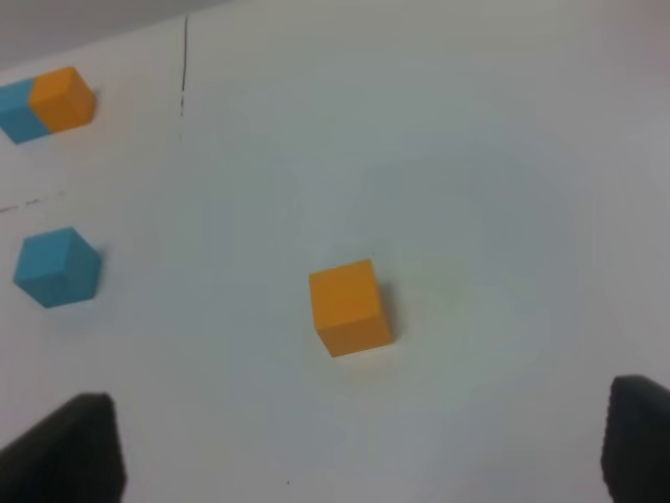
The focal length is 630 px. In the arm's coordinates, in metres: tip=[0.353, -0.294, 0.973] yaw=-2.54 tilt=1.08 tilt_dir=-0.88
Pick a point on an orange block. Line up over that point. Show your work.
Orange block: at (350, 320)
Where the gripper would land: below the picture
Offset right in the picture: about -0.022 m
Offset up in the picture: about 0.125 m
Picture right, in the arm's axes = (cos(yaw), sin(yaw)) = (cos(-2.54), sin(-2.54)) = (-0.824, -0.566)
Picture up, in the arm's axes = (-sin(yaw), cos(yaw)) = (0.566, -0.824)
Move = offset right * picture right + offset up * picture up = -0.022 * (-0.824, -0.566) + 0.125 * (0.566, -0.824) = (0.089, -0.091) m
New position = tip + move = (0.353, -0.294) + (0.089, -0.091) = (0.442, -0.385) m
Distance to move = sqrt(0.089^2 + (-0.091)^2) = 0.127 m
Lined up before the move (within 0.02 m)? 0.127 >= 0.02, so no
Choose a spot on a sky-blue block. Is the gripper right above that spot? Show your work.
Sky-blue block: at (59, 264)
Where the gripper would land: below the picture
Offset right in the picture: about -0.199 m
Offset up in the picture: about 0.187 m
Picture right, in the arm's axes = (cos(yaw), sin(yaw)) = (cos(-2.54), sin(-2.54)) = (-0.824, -0.566)
Picture up, in the arm's axes = (-sin(yaw), cos(yaw)) = (0.566, -0.824)
Move = offset right * picture right + offset up * picture up = -0.199 * (-0.824, -0.566) + 0.187 * (0.566, -0.824) = (0.270, -0.041) m
New position = tip + move = (0.353, -0.294) + (0.270, -0.041) = (0.623, -0.335) m
Distance to move = sqrt(0.270^2 + (-0.041)^2) = 0.273 m
Lined up (within 0.02 m)? 0.273 >= 0.02, so no
